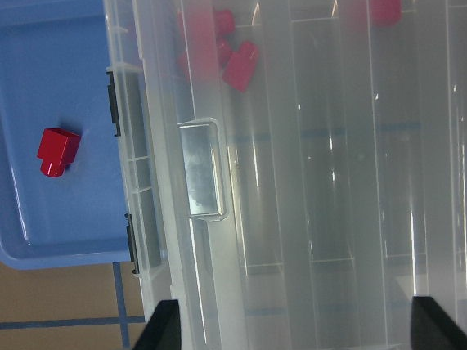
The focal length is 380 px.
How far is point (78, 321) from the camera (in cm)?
52.2
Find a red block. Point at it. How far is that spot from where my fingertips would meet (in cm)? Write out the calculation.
Where the fingertips would meet: at (293, 305), depth: about 16.0 cm
Red block: at (57, 153), depth: about 46.3 cm
Forward = object depth - fingertip depth = 46.3 - 16.0 = 30.3 cm
Right of the fingertips: about -26.4 cm
Down from the fingertips: about -7.8 cm
Distance = sqrt(forward^2 + right^2 + down^2) = sqrt(30.3^2 + (-26.4)^2 + (-7.8)^2) = 40.9 cm
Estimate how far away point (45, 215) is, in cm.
49.9
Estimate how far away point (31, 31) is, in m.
0.466
